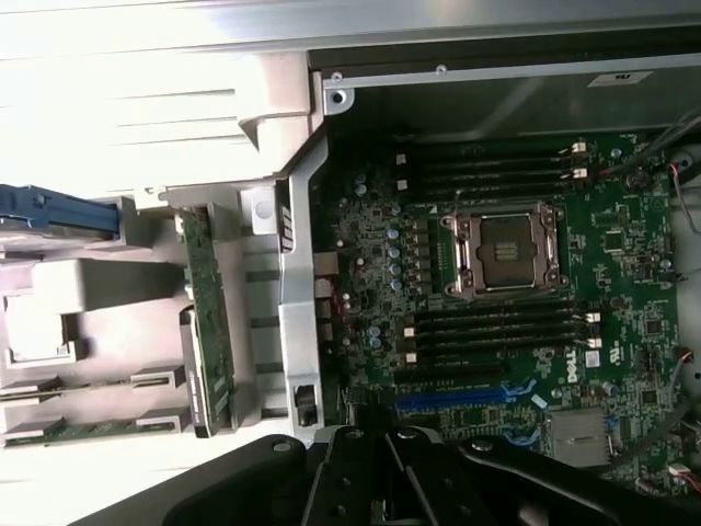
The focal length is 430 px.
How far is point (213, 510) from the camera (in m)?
0.083
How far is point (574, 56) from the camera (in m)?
0.204
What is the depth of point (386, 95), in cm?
25.4
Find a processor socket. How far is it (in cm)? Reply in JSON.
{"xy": [507, 260], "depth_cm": 35.2}
